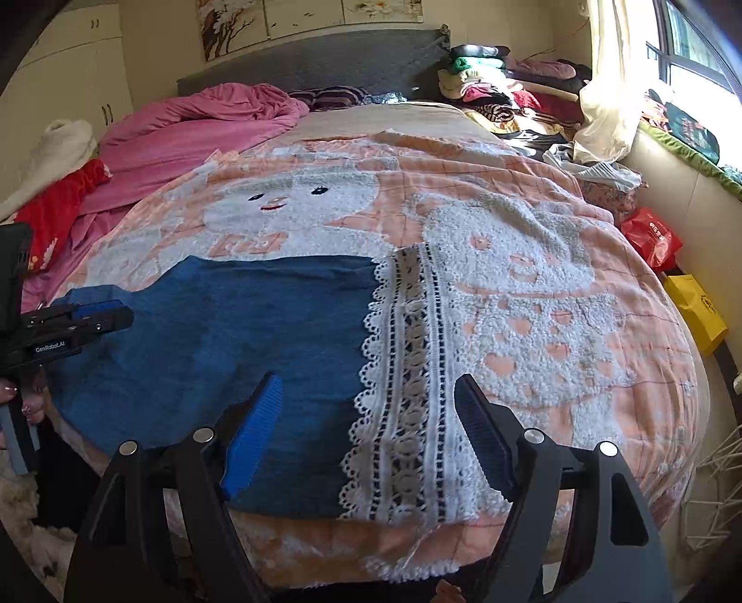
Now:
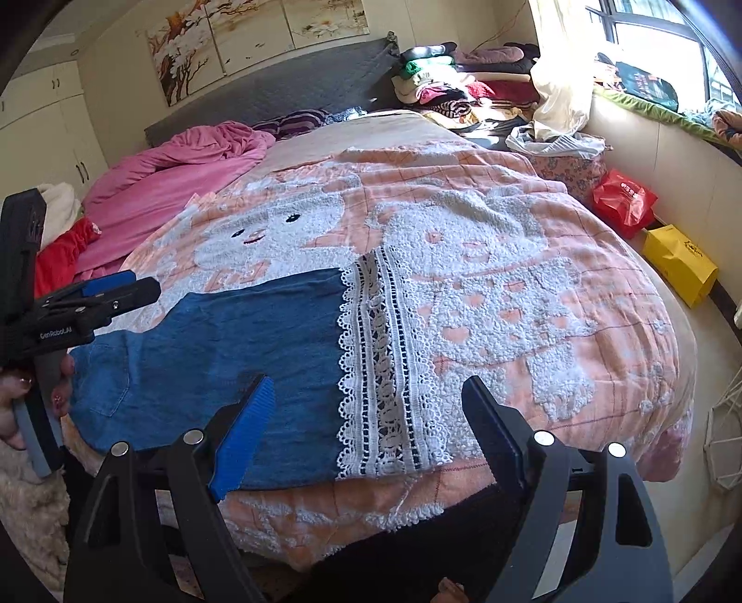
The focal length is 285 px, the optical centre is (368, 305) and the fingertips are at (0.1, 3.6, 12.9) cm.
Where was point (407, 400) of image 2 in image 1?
[441, 438]
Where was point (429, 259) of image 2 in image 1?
[473, 267]
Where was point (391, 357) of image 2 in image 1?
[426, 379]
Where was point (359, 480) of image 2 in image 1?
[365, 524]
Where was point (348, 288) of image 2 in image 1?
[381, 285]
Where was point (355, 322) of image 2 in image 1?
[386, 327]
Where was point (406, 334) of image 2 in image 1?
[448, 354]
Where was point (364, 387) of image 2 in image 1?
[386, 410]
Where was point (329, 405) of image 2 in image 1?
[337, 424]
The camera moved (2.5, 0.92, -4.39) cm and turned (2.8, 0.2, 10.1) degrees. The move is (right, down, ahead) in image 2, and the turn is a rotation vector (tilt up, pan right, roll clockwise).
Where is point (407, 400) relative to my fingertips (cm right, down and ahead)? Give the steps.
Match in image 1: (441, 438)
Lens distortion: too large to triangulate
Depth by eye ≈ 17.0 cm
Right of the camera ≈ 2.4 cm
Down from the camera ≈ 6.0 cm
Offset = (right, down, depth) − fingertips = (2.4, 6.0, 17.0) − (0.1, 3.6, 12.9) = (2.3, 2.4, 4.1) cm
Between the fingers? no
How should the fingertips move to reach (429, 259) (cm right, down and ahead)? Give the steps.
Match in image 1: (473, 267)
Lens distortion: too large to triangulate
Depth by eye ≈ 29.8 cm
Right of the camera ≈ 6.5 cm
Down from the camera ≈ -4.9 cm
Offset = (right, down, depth) − fingertips = (6.5, -4.9, 29.8) − (0.1, 3.6, 12.9) = (6.4, -8.5, 16.9) cm
Between the fingers? no
